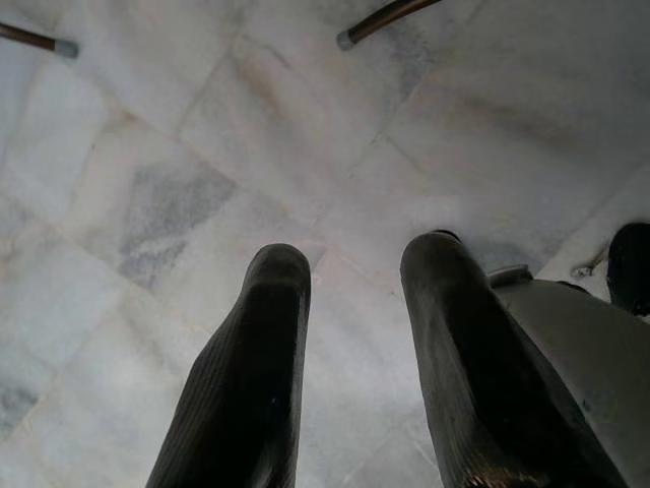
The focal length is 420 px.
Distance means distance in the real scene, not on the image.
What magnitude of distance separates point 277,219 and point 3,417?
67.3 cm

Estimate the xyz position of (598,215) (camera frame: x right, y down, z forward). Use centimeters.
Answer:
(39.7, -3.9, 59.9)

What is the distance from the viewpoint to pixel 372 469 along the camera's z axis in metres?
0.68

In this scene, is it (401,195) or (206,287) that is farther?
(206,287)

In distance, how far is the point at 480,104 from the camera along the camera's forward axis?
24.09 inches

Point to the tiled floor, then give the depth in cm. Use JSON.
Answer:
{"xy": [152, 203], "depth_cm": 70.3}

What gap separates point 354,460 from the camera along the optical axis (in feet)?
2.25

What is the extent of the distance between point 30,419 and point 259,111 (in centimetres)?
72.6

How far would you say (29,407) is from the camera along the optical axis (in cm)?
78.2

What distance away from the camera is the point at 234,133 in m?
0.67

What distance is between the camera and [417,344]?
0.10 m

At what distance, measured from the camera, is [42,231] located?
2.437 feet

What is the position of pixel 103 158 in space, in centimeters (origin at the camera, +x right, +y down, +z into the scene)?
(-38.9, -14.5, 70.9)

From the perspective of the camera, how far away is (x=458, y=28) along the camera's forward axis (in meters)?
0.62

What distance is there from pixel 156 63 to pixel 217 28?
0.12 metres

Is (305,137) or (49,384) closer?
(305,137)

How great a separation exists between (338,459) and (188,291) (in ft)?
1.25

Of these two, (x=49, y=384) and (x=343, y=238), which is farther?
(x=49, y=384)
